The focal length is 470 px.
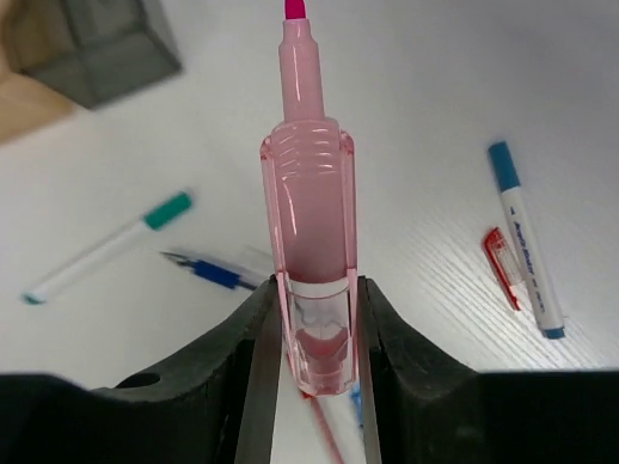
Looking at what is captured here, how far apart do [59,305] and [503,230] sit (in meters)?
0.287

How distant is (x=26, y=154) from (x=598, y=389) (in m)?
0.373

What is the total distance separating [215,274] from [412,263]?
0.121 metres

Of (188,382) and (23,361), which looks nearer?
(188,382)

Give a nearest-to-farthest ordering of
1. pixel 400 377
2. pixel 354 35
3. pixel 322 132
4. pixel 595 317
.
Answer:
pixel 400 377 < pixel 322 132 < pixel 595 317 < pixel 354 35

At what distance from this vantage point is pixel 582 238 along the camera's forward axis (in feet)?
0.899

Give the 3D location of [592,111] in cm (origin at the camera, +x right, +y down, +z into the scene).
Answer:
(17.7, -7.5, 28.3)

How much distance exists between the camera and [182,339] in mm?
301

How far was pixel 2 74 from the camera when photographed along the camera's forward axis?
0.271m

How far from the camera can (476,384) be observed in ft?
0.110

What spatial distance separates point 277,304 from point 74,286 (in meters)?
0.235

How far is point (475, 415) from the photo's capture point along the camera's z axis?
33 mm

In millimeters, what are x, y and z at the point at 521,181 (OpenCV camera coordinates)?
(131, -31, 283)

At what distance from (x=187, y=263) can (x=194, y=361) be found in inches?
8.88

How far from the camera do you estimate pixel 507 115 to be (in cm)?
29.0

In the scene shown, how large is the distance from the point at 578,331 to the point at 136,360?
10.62 inches

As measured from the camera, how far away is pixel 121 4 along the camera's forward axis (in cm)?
33.6

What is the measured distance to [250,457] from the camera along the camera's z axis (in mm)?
90

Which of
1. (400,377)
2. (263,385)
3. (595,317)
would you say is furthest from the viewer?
(595,317)

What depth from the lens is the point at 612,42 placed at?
287mm

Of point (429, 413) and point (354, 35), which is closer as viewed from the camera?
point (429, 413)

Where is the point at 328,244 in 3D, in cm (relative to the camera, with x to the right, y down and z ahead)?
(0.6, 0.4, 14.4)

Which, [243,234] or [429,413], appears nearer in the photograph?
[429,413]
